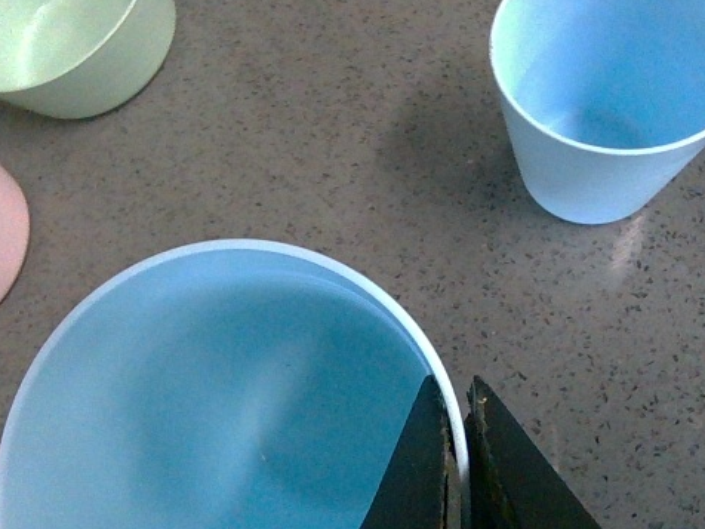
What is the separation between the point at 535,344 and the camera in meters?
0.225

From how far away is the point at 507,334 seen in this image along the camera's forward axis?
0.230 meters

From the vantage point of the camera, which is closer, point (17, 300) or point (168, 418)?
point (168, 418)

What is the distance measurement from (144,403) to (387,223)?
148mm

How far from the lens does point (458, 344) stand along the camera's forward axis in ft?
0.765

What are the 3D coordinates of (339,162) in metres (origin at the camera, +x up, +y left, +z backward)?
(0.047, 0.005, -0.272)

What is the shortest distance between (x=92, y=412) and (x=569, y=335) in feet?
0.561

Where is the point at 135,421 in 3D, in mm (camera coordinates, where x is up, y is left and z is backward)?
(-33, 46, -128)

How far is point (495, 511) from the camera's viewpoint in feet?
0.240

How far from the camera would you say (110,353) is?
0.379ft

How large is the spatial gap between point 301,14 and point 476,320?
0.183 m

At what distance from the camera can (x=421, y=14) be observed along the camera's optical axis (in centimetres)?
28.6

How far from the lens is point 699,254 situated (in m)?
0.220

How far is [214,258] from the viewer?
0.103 m

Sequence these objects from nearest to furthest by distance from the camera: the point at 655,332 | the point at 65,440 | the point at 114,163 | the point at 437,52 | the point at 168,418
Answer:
1. the point at 65,440
2. the point at 168,418
3. the point at 655,332
4. the point at 437,52
5. the point at 114,163

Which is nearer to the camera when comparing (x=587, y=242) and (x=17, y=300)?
(x=587, y=242)

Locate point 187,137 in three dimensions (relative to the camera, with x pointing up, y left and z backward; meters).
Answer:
(0.063, 0.082, -0.298)

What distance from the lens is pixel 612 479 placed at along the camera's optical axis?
0.205 m

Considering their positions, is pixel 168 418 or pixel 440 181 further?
pixel 440 181

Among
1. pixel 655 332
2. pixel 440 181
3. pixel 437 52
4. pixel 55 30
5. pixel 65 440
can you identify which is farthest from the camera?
pixel 55 30

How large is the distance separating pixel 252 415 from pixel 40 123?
247 mm

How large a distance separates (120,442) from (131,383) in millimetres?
12

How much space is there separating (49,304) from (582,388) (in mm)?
242
